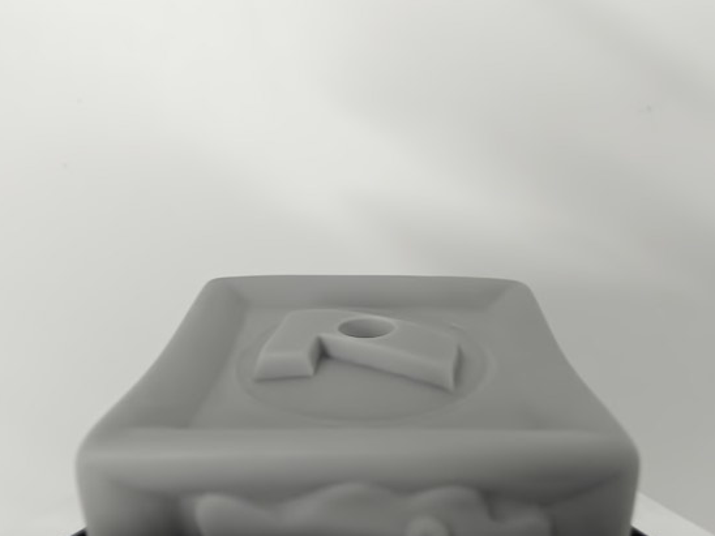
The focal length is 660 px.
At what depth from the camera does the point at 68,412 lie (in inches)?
8.75

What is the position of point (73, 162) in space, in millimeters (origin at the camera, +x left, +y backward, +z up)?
(83, -199, 31)

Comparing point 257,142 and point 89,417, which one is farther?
point 89,417

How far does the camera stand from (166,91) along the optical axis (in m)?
0.19

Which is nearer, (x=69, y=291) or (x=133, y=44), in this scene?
(x=133, y=44)

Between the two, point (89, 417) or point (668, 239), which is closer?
point (668, 239)

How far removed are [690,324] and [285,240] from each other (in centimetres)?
13.1

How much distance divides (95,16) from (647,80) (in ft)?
0.51

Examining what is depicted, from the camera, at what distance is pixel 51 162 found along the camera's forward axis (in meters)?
0.20

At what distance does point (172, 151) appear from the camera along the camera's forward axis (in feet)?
0.65

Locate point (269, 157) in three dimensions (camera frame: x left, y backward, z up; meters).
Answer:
(0.026, -0.197, 0.033)

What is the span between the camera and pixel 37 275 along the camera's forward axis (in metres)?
0.21

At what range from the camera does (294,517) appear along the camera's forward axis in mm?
70

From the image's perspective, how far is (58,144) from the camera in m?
0.20

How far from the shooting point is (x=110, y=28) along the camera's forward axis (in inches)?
7.39

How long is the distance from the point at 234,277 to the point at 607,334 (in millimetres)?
119

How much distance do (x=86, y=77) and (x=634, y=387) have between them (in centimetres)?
19.3

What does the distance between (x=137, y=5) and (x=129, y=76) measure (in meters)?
0.02

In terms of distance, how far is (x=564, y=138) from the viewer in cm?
19.3

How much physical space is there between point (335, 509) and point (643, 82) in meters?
0.17

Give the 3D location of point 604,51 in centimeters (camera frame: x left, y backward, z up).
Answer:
(-7.0, -18.5, 6.1)
